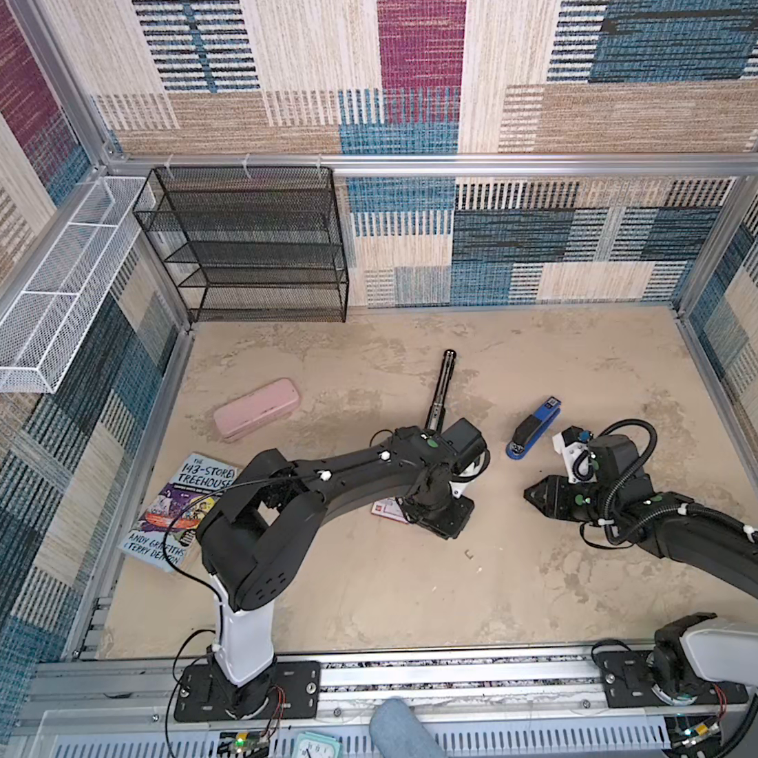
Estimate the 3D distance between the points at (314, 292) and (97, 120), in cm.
52.0
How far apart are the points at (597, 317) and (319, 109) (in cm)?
76.1
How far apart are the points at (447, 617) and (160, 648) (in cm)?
43.4
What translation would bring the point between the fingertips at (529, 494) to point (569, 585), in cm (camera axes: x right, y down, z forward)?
5.1, 13.3, -5.7
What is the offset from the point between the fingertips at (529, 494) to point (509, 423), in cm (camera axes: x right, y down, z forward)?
-1.1, -10.7, 14.1
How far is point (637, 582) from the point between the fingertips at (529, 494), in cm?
21.5
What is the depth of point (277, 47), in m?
0.82
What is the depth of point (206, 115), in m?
0.90
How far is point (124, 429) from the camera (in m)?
1.01
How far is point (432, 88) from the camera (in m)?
0.88
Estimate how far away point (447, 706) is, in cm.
74.3
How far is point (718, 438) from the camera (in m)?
1.03
